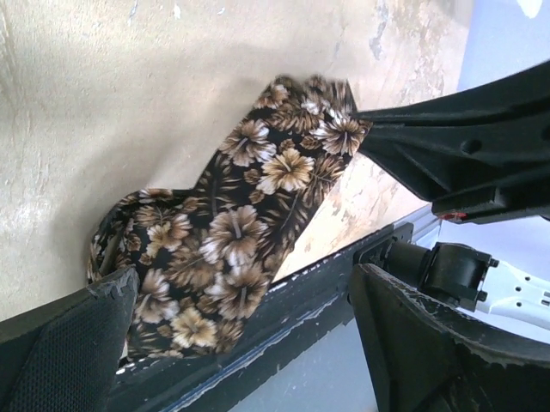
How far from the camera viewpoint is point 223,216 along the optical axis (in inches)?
7.16

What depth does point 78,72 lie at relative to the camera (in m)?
0.191

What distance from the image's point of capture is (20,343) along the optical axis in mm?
75

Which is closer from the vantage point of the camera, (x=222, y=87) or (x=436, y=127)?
(x=436, y=127)

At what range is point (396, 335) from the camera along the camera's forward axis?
0.350 feet

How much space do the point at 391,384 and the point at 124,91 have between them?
0.652ft

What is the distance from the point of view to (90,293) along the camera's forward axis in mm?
108

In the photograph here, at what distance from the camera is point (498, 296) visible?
1.496 ft

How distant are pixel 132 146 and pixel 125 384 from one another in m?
0.170

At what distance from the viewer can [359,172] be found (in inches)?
18.49

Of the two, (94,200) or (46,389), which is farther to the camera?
(94,200)

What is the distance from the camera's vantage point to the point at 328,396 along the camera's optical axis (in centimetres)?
55.7

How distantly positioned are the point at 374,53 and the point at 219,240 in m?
0.338

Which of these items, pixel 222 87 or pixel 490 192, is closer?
pixel 490 192

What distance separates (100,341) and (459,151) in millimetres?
179

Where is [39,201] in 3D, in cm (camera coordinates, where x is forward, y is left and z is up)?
(19.1, 12.4, 0.2)

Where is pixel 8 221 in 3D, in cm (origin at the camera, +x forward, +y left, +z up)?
(18.2, 13.4, -0.8)
